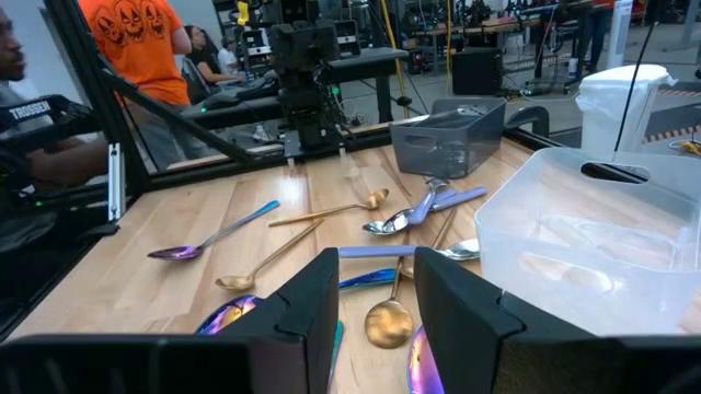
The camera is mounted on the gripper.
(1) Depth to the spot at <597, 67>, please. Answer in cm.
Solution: Estimated at 416.3 centimeters.
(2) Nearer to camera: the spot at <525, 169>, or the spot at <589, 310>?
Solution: Should be the spot at <589, 310>.
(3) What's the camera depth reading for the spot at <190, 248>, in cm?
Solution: That's 45.6 centimeters.
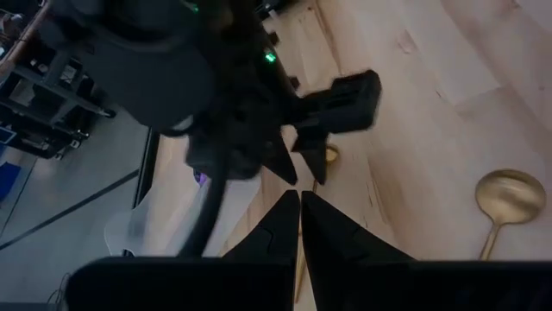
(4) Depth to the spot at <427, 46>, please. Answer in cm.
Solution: Estimated at 31.6 centimeters.
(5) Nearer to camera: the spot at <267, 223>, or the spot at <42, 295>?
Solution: Should be the spot at <267, 223>.
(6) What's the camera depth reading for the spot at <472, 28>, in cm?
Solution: That's 29.4 centimeters.
